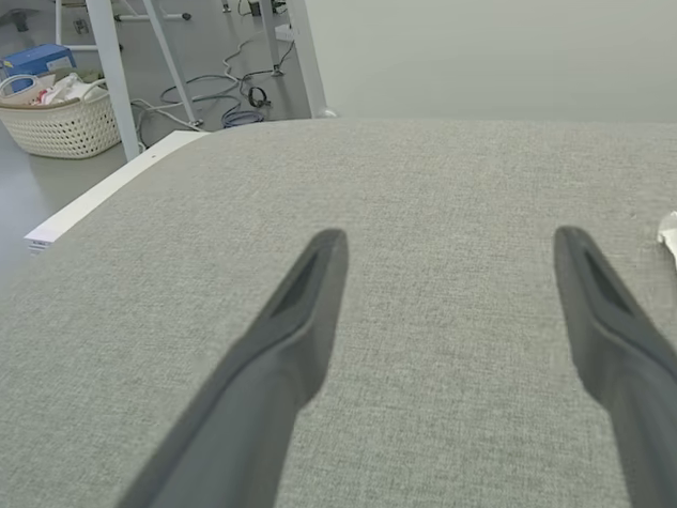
What's the z-distance of the wicker basket near (57, 124) from the camera (cm)? Round it.
131cm or so.
Calculate the distance from point (401, 264) to the wicker basket near (57, 124). Report lengths in cm. Round it.
I get 127cm.
Using depth, how far is point (447, 439) from point (79, 27) (cm)? Round it.
approx 264cm
More than 500cm between the camera and point (79, 27)? Answer yes or no.
No
Which is at less depth: point (447, 439) or point (116, 141)?
The closer one is point (447, 439).
